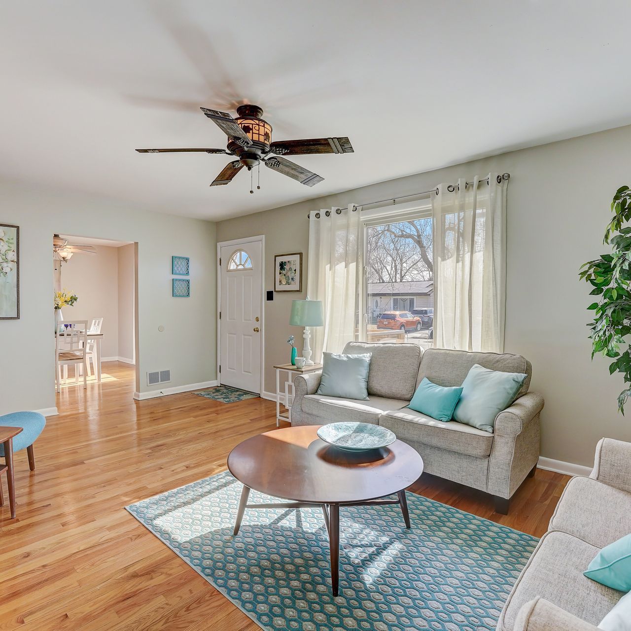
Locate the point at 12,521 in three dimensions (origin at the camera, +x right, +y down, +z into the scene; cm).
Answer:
(-181, 123, 232)

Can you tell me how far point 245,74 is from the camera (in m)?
2.08

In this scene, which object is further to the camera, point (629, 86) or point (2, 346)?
point (2, 346)

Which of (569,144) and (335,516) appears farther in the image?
(569,144)

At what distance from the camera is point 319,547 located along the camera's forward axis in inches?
82.2

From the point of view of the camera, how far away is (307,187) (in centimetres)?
414

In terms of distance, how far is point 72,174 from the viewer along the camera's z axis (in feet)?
12.3

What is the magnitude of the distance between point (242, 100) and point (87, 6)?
91 cm

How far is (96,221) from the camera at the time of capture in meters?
4.75

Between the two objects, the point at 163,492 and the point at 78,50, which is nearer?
the point at 78,50

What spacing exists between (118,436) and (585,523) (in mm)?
3810

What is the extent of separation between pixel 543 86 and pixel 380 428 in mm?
2198

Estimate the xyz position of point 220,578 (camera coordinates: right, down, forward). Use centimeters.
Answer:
(-45, 125, 184)

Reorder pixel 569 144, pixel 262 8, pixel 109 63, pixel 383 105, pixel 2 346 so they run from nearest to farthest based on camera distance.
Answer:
pixel 262 8 < pixel 109 63 < pixel 383 105 < pixel 569 144 < pixel 2 346

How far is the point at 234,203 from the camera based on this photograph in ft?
15.9

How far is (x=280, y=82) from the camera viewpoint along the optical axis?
2164mm

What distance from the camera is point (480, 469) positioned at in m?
2.44

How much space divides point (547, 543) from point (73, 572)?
83.3 inches

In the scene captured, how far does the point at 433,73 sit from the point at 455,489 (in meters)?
2.67

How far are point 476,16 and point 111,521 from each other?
324 centimetres

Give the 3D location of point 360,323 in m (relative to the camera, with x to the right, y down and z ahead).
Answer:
(0.47, 0.09, 4.13)

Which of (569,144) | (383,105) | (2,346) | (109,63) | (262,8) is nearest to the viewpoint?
(262,8)

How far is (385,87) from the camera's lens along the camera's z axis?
7.26ft
